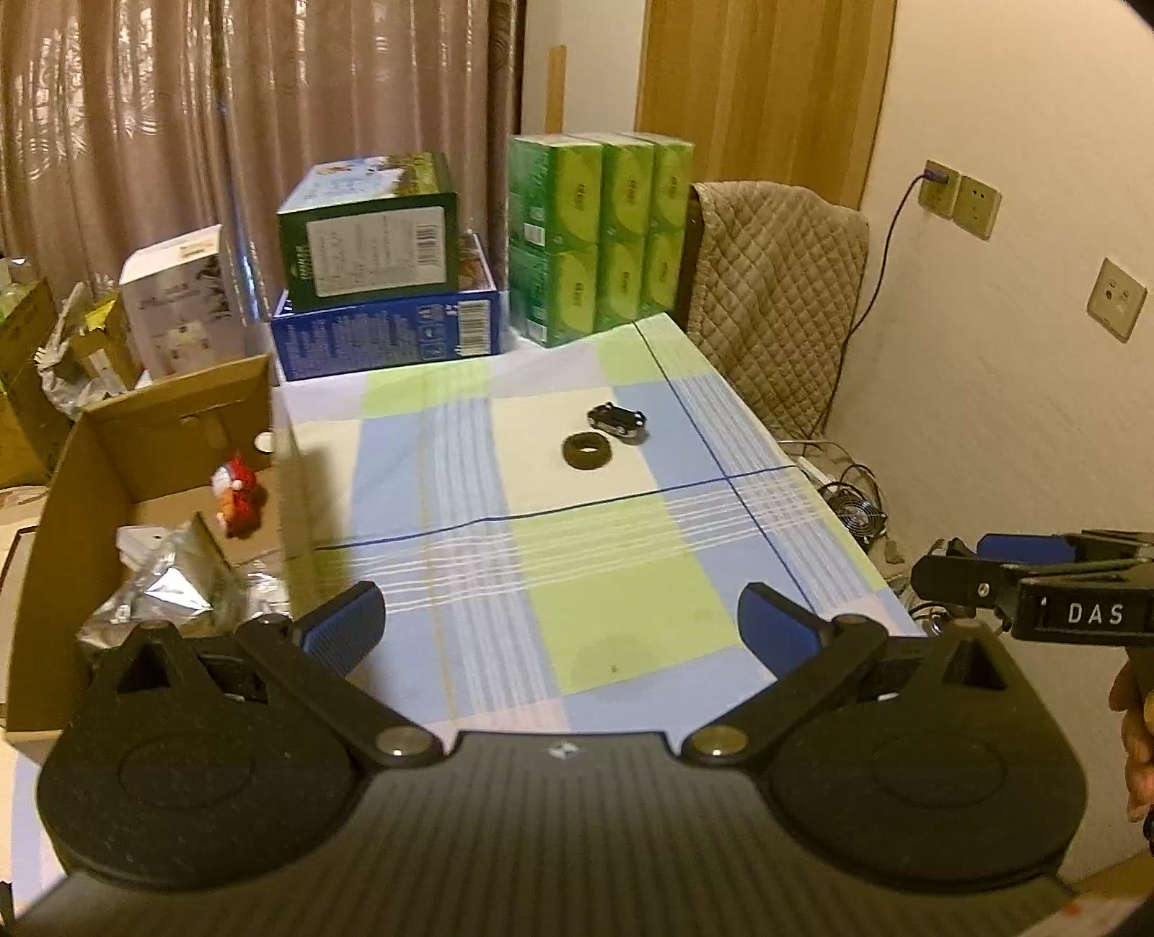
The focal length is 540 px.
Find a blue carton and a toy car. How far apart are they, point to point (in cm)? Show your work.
Blue carton: at (410, 330), depth: about 61.5 cm
Toy car: at (627, 424), depth: about 56.0 cm
Offset in the image plane: about 27.6 cm
Depth offset = 61.5 - 56.0 = 5.5 cm
Total distance = sqrt(offset in the image plane^2 + depth offset^2) = sqrt(27.6^2 + 5.5^2) = 28.1 cm
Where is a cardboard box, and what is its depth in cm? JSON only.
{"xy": [366, 229], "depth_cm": 52.0}
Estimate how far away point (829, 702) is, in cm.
6.7
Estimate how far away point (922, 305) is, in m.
0.80
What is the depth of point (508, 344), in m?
0.70
